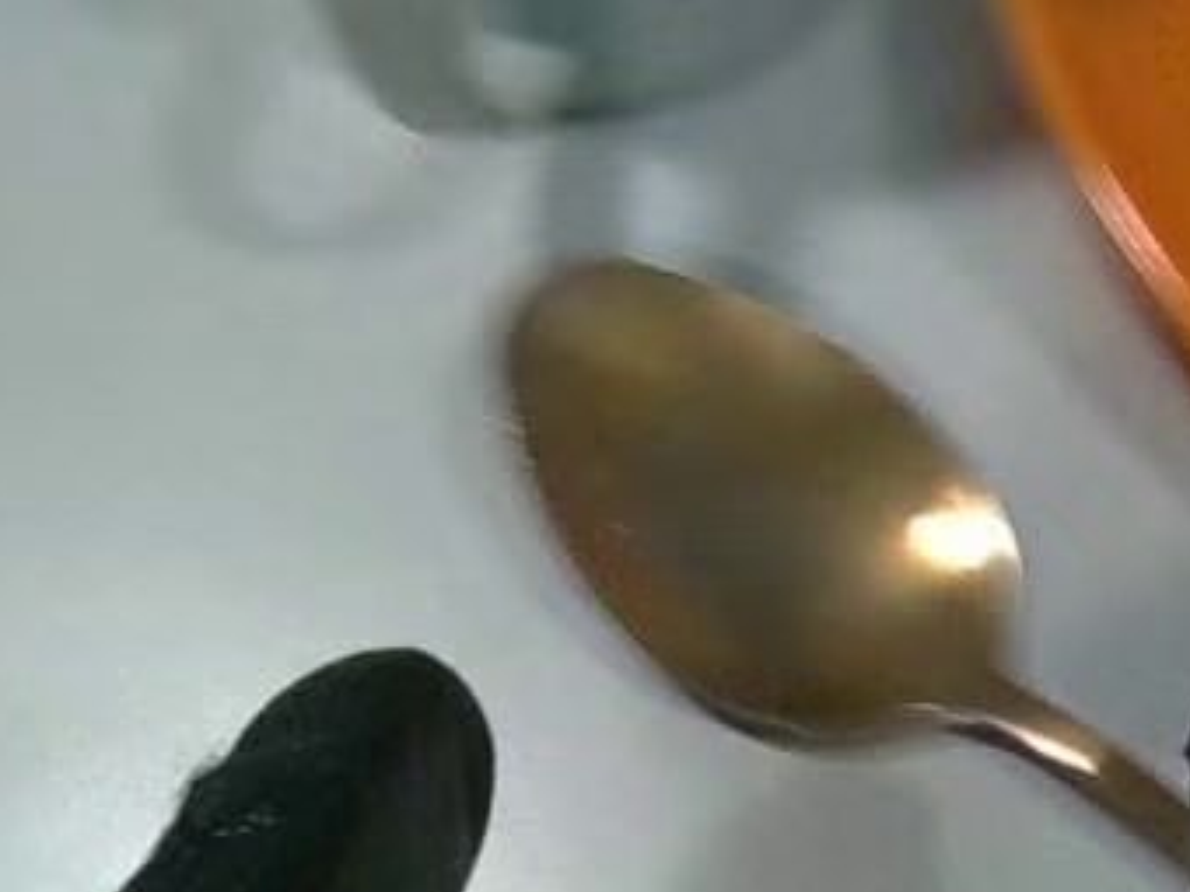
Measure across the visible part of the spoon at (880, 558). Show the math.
Real span ≈ 3.7 cm
Endpoints: (723, 716), (968, 471)
Apparent span = √((968 - 723)² + (716 - 471)²) = 346 px
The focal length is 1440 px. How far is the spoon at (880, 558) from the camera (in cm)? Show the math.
Depth = focal length × real span / apparent span = 1440 × 3.7 / 346 = 15.4 cm
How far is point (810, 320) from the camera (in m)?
0.165
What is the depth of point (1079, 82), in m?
0.155
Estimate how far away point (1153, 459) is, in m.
0.157
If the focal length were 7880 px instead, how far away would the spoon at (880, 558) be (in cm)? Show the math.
Depth = focal length × real span / apparent span = 7880 × 3.7 / 346 = 84.3 cm
